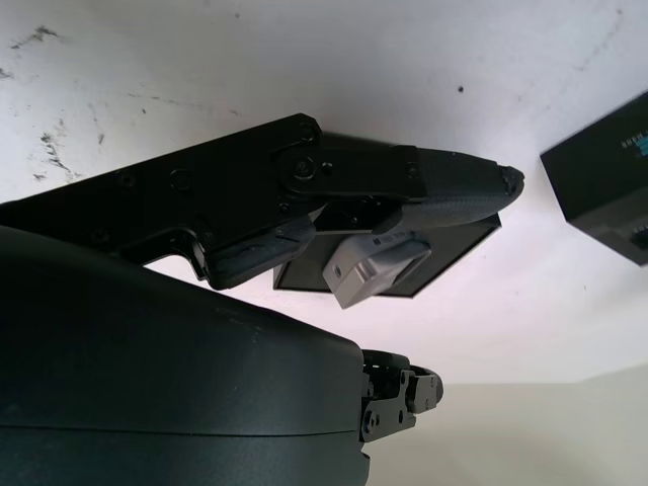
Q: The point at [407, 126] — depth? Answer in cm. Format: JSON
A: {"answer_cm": 17}
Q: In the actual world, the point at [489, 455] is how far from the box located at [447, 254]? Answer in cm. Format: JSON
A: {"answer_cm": 83}
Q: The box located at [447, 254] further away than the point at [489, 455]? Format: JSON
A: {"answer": false}
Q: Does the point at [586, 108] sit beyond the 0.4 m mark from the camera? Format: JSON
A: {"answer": false}
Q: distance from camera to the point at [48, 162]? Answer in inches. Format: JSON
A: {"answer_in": 7}
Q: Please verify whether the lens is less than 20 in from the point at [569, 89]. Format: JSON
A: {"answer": true}
